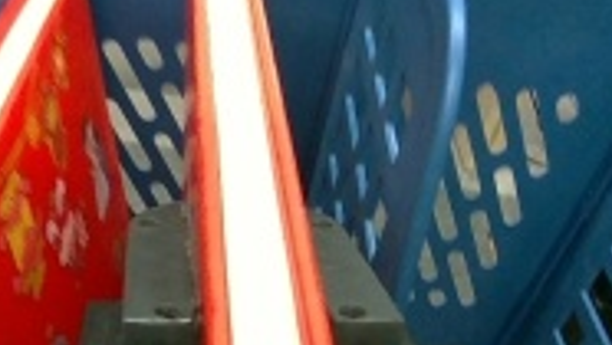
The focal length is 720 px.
How far away does the point at [462, 152] sit from the point where this was shot? 219 mm
How far away does the point at [537, 172] sit from the point where this was shot? 223 mm
How far away does the point at [106, 93] sit from the point where this was shot? 202 mm
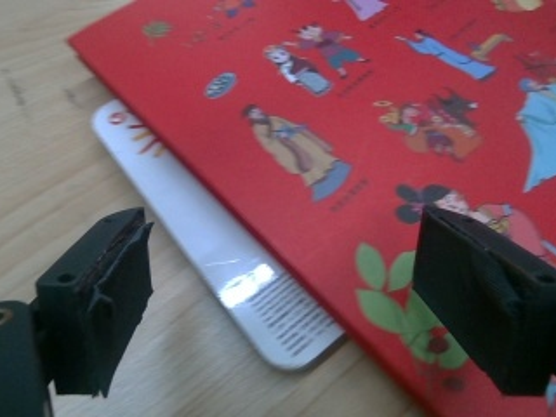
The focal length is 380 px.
How far away does the white booklet near [221, 261] sit from the point where this was shot? 124 mm
How far away does the point at [436, 376] sit from the point where this was shot? 99 mm
How far away does the point at [141, 351] sit from the point where this was shot? 120 mm
